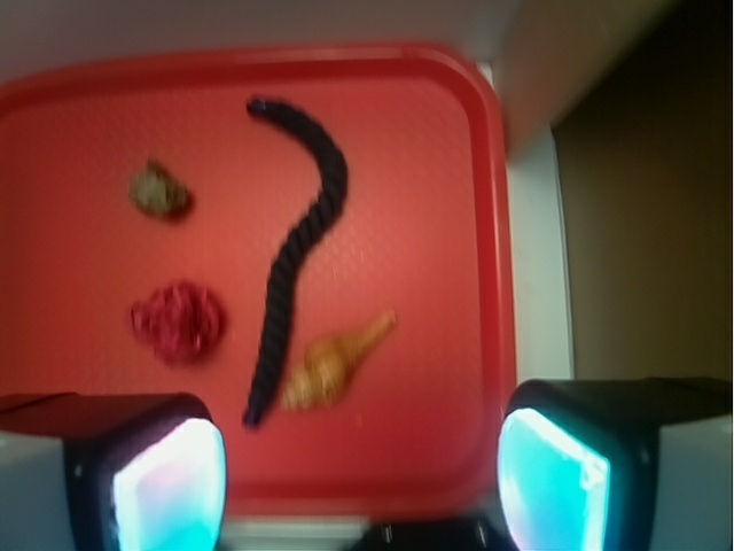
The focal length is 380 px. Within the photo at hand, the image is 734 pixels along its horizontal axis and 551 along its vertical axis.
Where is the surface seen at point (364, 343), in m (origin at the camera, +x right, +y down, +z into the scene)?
(0.010, 0.040, 0.242)

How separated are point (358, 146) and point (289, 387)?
0.166 metres

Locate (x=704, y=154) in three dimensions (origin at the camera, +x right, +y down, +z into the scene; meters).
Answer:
(0.147, -0.052, 0.140)

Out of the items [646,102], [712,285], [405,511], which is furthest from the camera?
[405,511]

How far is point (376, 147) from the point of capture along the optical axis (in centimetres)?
26.0

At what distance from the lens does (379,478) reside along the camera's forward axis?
24.6cm

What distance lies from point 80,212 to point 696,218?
35.8 cm

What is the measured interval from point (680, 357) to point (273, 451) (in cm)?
23.3

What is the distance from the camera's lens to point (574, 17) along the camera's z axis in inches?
6.38

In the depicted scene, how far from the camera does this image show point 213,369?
0.251m

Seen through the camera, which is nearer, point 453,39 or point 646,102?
point 646,102

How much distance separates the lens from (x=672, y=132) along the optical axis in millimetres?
156

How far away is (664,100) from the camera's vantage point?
0.519 ft

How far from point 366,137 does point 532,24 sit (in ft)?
0.389

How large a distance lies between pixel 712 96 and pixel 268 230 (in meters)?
0.239

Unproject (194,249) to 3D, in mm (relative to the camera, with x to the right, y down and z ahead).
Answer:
(-105, -21, 256)

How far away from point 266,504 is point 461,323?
0.570 ft

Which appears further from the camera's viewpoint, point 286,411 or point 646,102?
point 286,411

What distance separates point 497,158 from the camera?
0.798ft

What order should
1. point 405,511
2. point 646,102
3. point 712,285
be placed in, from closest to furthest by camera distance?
1. point 712,285
2. point 646,102
3. point 405,511

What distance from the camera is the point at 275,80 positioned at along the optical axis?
262mm

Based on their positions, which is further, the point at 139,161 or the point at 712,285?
the point at 139,161

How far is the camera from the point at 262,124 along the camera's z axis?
261 mm
